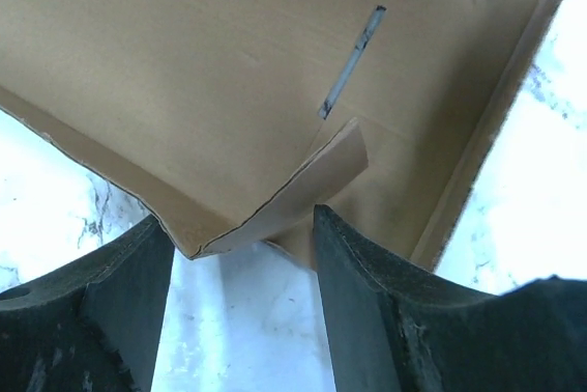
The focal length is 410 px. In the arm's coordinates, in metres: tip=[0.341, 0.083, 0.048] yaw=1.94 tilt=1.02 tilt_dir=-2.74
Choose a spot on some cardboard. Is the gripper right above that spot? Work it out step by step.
Cardboard: pixel (174, 46)
Where the gripper would land: (245, 216)
Offset right in the picture: about -0.037 m
Offset up in the picture: about 0.083 m
Picture right, in the arm's axes = (cos(yaw), sin(yaw)) = (cos(1.94), sin(1.94)) = (-0.361, 0.933)
Picture up, in the arm's axes = (-sin(yaw), cos(yaw)) = (-0.933, -0.361)
Move = offset right * picture right + offset up * picture up = -0.037 * (-0.361, 0.933) + 0.083 * (-0.933, -0.361) = (-0.064, -0.064) m
New position = tip + move = (0.341, 0.083) + (-0.064, -0.064) = (0.277, 0.019) m
Length of the move = sqrt((-0.064)^2 + (-0.064)^2) = 0.091 m
Lined up (within 0.02 m)? 0.091 >= 0.02, so no
